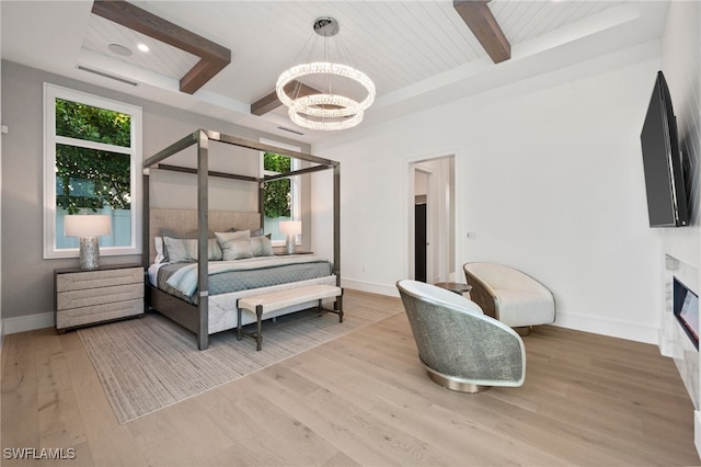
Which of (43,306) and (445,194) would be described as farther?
(445,194)

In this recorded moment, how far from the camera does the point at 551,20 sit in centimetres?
291

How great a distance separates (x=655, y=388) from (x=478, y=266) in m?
1.93

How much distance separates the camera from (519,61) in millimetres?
3346

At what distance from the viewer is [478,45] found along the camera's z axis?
332 cm

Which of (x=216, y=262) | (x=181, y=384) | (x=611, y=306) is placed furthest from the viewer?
(x=216, y=262)

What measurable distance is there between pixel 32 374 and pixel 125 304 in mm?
1373

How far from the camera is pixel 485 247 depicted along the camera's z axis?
408cm

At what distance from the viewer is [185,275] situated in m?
3.17

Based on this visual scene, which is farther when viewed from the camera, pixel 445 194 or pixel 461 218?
pixel 445 194

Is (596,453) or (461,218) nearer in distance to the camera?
(596,453)

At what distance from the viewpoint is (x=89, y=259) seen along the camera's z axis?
139 inches

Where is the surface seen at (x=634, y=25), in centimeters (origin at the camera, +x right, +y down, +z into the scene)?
(265, -194, 274)

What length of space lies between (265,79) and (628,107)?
14.2ft

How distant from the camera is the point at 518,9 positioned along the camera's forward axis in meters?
2.77

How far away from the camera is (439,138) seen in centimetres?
459

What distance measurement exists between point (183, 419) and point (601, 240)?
166 inches

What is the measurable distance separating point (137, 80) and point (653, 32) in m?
5.71

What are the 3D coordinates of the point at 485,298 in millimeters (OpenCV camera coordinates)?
(1488, 717, 3229)

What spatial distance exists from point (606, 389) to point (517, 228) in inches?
82.0

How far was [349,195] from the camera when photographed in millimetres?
5883

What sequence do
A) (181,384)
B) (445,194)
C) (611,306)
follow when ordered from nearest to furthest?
1. (181,384)
2. (611,306)
3. (445,194)

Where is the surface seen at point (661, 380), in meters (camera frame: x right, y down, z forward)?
(2.37, 1.12, 2.24)
